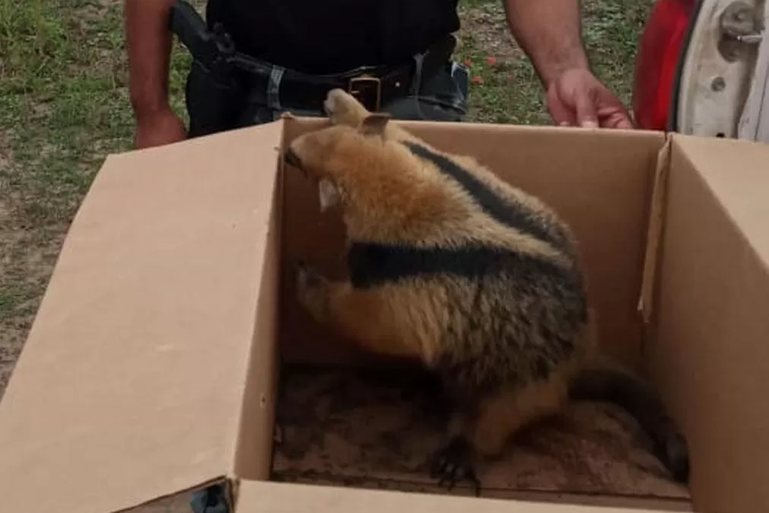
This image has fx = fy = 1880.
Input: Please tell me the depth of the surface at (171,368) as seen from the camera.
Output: Somewhere near 2.06 m.
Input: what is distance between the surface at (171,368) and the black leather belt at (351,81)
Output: I get 0.96 m.
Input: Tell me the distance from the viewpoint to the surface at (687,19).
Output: 2.56 m or so.
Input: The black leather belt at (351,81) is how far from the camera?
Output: Estimated at 2.92 m.
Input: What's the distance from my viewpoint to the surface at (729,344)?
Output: About 2.35 m from the camera.
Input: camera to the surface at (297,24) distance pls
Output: 2.94 m or so.
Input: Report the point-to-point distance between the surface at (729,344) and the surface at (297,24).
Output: The distance is about 0.95 m.
